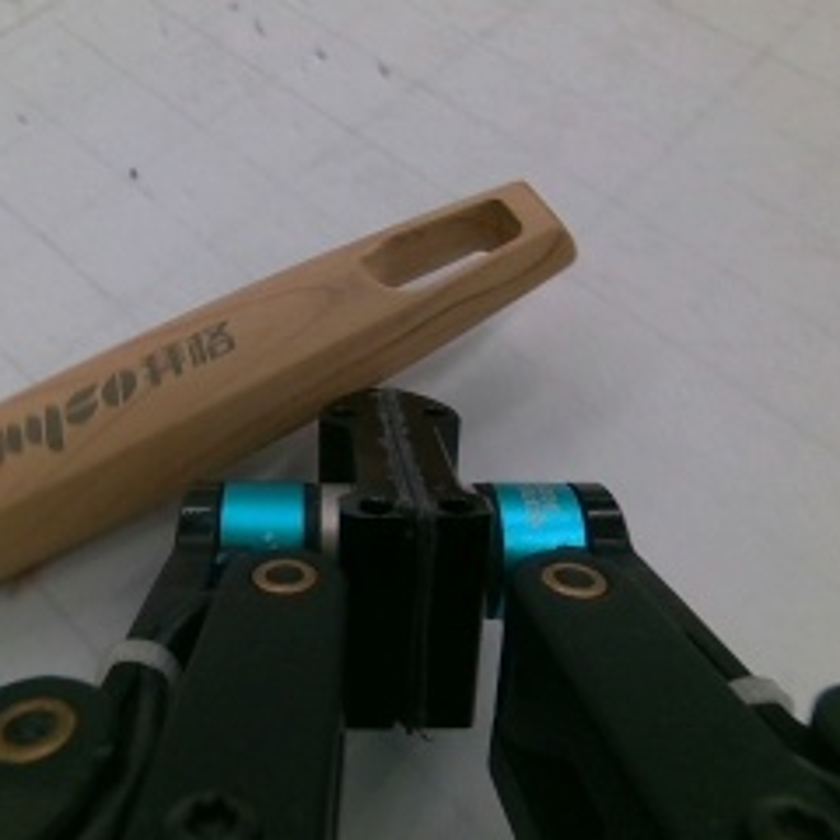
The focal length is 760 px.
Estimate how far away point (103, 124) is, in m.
0.155
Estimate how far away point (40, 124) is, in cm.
15.5
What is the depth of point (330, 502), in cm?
8.2
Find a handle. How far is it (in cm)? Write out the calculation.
Location: (145, 421)
Opposite edges: (98, 358), (167, 499)
Apparent size = √((167 − 98)² + (499 − 358)²) = 157 px
Physical size ≈ 2.1 cm
Depth = focal length × physical size / apparent size = 760 × 2.1 / 157 = 10.2 cm
